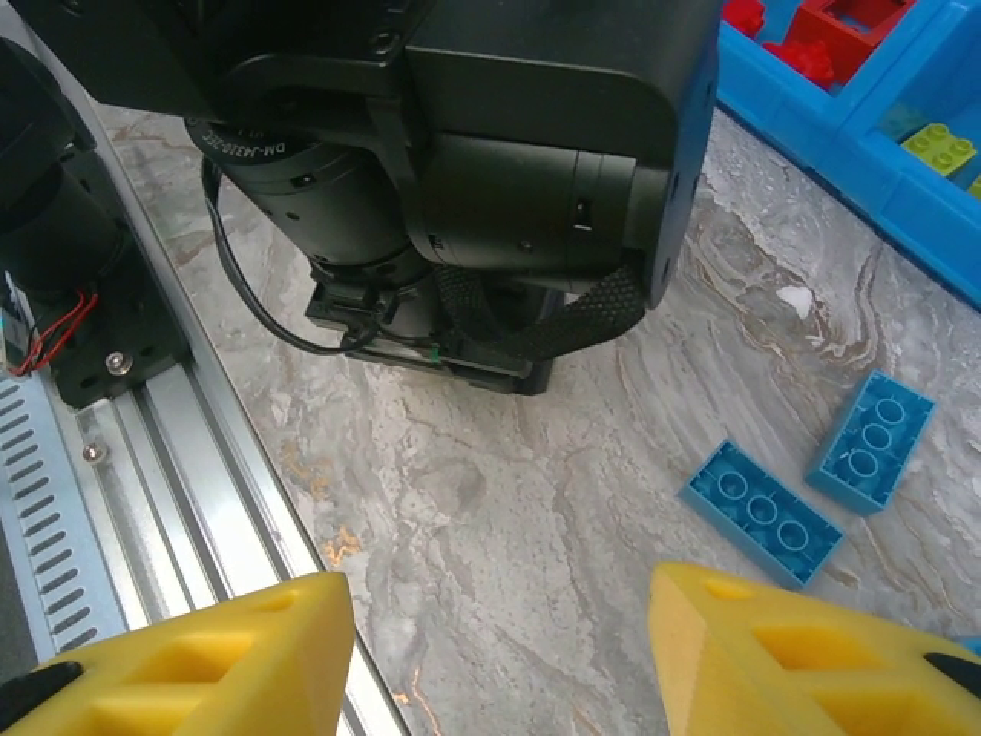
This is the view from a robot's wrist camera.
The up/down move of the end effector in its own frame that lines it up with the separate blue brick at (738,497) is 10 centimetres down.
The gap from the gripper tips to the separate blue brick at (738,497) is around 21 centimetres.
